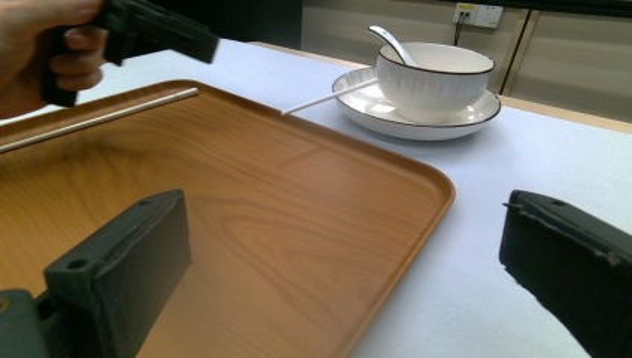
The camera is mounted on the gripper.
- the spot at pixel 275,181 z distance from camera: 26.1 cm
- the spot at pixel 255,261-the spot at pixel 352,217 closer to camera: the spot at pixel 255,261
- the spot at pixel 528,319 z distance from camera: 17.2 cm
- the spot at pixel 368,297 distance to camera: 17.8 cm
